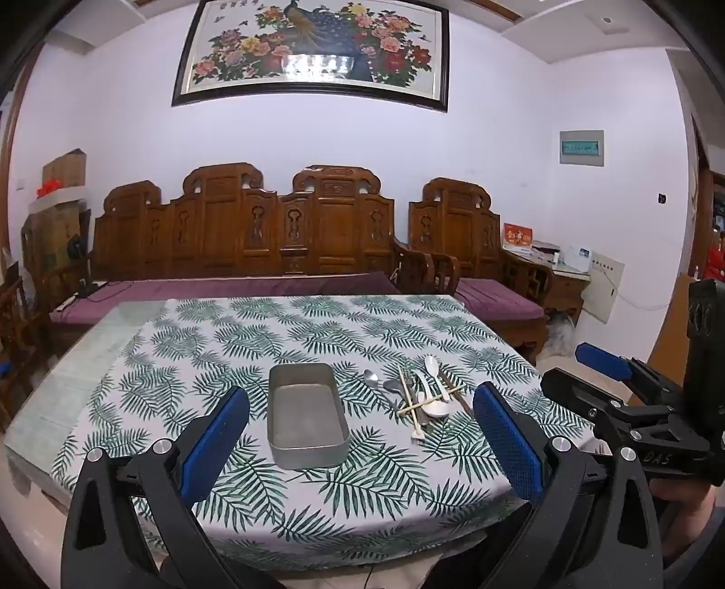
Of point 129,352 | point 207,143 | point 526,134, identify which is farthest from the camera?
point 526,134

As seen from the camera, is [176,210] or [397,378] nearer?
[397,378]

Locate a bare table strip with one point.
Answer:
[68, 381]

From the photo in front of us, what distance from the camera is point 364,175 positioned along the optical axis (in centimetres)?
155.3

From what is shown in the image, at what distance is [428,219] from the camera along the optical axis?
1.699 m

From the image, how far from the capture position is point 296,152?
1.448 metres

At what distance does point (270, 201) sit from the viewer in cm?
149.2

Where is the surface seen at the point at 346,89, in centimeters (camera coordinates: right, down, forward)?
(-9.3, -134.3, 132.8)

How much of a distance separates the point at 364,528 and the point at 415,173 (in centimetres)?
179.8

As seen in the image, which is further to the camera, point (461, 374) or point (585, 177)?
point (585, 177)

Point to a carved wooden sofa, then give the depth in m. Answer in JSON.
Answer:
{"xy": [254, 236], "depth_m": 1.503}

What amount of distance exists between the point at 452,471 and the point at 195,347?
65.1 cm

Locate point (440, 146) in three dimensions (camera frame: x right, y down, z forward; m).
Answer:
(0.520, -1.071, 1.568)

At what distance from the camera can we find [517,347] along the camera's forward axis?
1.401 m

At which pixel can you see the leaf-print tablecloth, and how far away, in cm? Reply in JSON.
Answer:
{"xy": [227, 345], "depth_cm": 65.7}

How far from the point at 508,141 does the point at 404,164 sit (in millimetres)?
890

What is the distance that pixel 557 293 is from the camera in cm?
149.6

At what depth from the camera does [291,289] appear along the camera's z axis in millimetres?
1365

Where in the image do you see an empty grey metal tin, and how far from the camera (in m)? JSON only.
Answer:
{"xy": [305, 417], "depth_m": 0.468}

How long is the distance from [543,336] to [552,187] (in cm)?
133.0

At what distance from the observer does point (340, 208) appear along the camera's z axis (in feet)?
5.191
